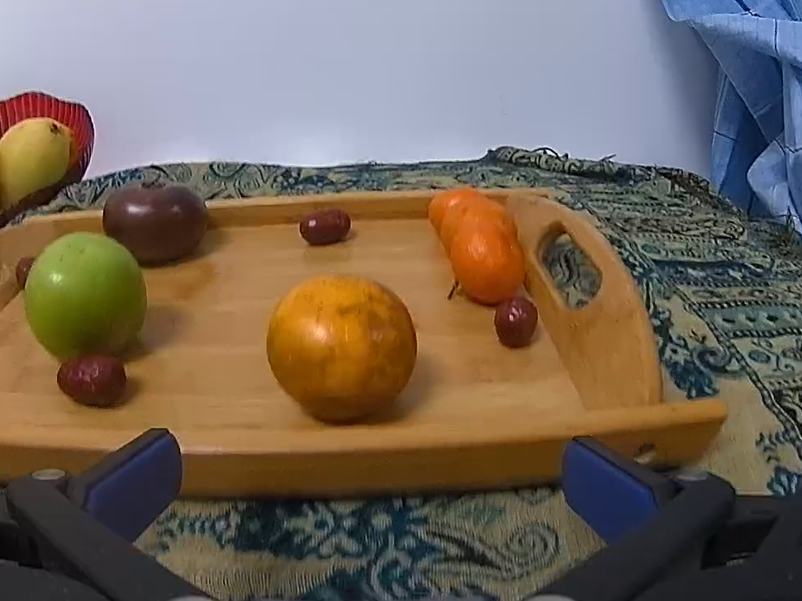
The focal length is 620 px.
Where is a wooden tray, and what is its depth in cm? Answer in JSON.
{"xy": [249, 462], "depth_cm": 18.7}
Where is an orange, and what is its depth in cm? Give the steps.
Pixel: (342, 335)
Edges: (266, 350), (417, 350)
Apparent span = 417 − 266 = 151 px
Physical span ≈ 5.3 cm
Depth = focal length × physical span / apparent span = 620 × 5.3 / 151 = 21.8 cm
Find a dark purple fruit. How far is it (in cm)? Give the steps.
Pixel: (155, 223)
Edges: (155, 183), (155, 266)
Apparent span = 266 − 183 = 83 px
Physical span ≈ 5.0 cm
Depth = focal length × physical span / apparent span = 620 × 5.0 / 83 = 37.3 cm
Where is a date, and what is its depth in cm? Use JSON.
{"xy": [92, 380], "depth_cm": 22.7}
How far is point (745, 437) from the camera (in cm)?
21.2
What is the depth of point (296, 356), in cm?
20.4
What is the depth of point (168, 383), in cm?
25.0
